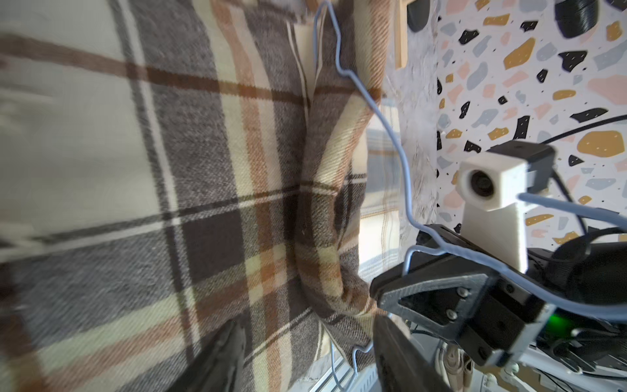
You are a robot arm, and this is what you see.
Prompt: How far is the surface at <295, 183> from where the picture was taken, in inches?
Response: The surface at <295, 183> sits about 8.6 in away.

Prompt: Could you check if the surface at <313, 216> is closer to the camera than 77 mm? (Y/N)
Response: N

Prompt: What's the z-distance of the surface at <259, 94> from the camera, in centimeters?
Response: About 18.4 cm.

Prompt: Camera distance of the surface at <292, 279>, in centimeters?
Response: 22.5 cm from the camera.

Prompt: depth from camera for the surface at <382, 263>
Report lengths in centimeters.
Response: It's about 41.2 cm away.

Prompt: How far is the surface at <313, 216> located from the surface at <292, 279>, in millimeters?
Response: Around 84 mm.

